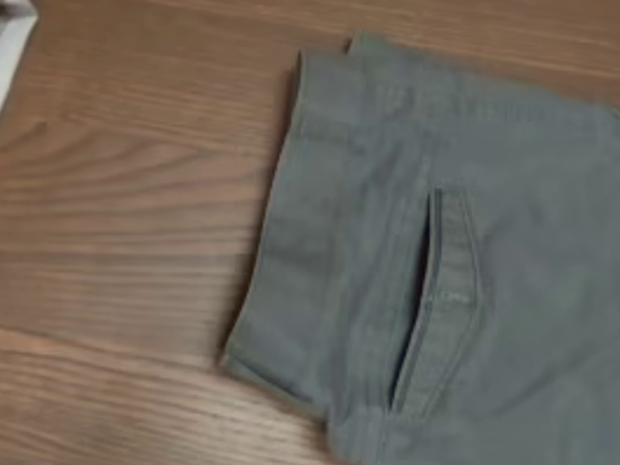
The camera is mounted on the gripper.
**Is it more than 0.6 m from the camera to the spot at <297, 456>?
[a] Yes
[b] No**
[b]

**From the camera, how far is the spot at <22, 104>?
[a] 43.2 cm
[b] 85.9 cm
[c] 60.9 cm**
[a]

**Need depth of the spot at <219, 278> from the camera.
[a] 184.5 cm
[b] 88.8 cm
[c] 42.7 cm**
[c]

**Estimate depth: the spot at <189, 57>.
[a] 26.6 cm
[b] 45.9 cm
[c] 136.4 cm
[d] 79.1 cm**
[b]

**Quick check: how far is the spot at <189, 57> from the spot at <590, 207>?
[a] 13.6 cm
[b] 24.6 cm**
[b]

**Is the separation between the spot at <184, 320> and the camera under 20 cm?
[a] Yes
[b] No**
[b]

